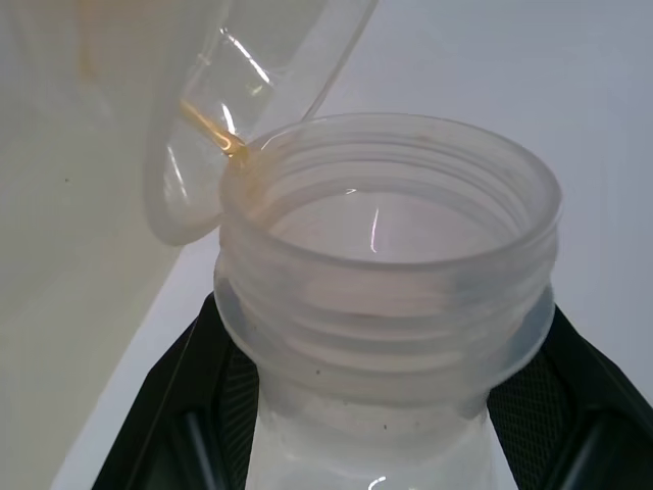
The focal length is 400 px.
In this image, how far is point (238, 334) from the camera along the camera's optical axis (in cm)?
6.9

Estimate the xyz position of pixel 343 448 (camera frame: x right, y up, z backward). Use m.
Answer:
(0.005, -0.045, -0.088)

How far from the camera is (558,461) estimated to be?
0.06 metres

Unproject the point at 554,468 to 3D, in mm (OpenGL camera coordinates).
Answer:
(37, -36, -64)

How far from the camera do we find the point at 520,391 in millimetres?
71

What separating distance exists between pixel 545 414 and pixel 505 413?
0.034 feet

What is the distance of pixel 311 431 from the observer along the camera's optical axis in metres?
0.08

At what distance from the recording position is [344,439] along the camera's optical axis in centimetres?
8.4

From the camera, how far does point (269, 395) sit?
78 mm

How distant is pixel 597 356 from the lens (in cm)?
6.8

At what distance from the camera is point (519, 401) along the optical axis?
0.07m

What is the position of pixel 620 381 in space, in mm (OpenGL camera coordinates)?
(49, -22, -65)

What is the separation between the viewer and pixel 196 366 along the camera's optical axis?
0.208 ft
